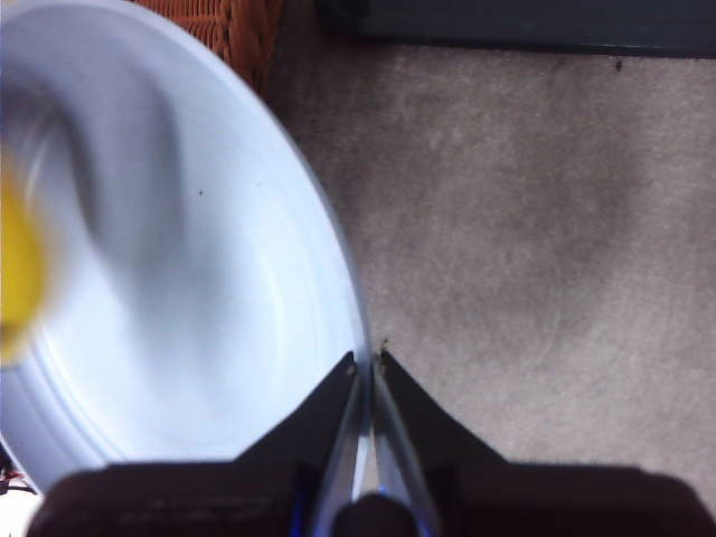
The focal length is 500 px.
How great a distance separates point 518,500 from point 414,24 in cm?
25.7

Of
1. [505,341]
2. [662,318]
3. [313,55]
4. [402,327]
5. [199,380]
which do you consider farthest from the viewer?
[313,55]

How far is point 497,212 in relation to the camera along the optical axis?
0.246 meters

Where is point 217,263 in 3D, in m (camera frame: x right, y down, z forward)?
(-0.052, -0.001, 0.175)

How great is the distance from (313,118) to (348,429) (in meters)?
0.238

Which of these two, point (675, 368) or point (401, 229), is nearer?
point (675, 368)

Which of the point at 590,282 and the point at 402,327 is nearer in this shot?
the point at 590,282

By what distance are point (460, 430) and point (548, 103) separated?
189 millimetres

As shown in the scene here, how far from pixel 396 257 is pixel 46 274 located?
161 millimetres

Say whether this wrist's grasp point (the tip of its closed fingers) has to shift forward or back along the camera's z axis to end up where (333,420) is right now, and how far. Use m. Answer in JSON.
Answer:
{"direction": "back", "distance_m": 0.041}

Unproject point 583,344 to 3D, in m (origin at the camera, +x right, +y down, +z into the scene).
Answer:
(0.097, 0.035, 0.227)

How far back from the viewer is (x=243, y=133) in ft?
0.474

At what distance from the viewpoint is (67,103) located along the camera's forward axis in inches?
6.79

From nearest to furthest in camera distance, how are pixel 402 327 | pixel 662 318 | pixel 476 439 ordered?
pixel 476 439
pixel 662 318
pixel 402 327

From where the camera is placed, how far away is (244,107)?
13.5 cm

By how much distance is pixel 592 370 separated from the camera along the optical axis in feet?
0.738

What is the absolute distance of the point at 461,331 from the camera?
25.6 centimetres

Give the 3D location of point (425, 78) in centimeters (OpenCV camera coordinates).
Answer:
(3.1, -9.8, 26.4)

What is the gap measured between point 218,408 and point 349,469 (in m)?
0.098

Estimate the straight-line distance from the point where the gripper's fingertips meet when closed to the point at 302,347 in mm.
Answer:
35

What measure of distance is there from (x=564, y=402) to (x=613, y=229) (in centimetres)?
8.0

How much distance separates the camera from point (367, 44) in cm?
28.2

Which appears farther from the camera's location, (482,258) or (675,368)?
(482,258)

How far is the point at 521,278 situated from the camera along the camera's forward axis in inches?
9.46

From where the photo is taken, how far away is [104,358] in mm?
205

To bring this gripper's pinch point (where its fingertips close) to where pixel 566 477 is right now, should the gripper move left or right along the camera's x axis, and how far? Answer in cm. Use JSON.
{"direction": "right", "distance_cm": 2.2}

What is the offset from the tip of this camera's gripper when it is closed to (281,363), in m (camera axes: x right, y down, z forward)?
(-0.028, 0.006, 0.035)
